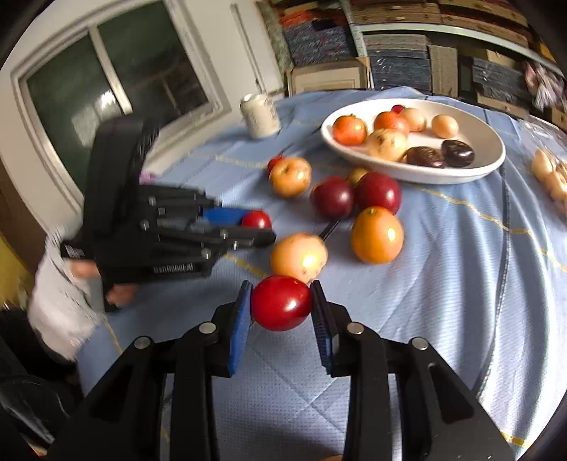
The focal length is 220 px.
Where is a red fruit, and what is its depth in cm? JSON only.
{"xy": [280, 301], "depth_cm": 10.9}
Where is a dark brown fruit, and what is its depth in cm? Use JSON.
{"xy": [422, 156], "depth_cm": 17.2}
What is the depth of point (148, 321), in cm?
17.3
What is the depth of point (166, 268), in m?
0.124
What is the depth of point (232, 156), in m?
0.389
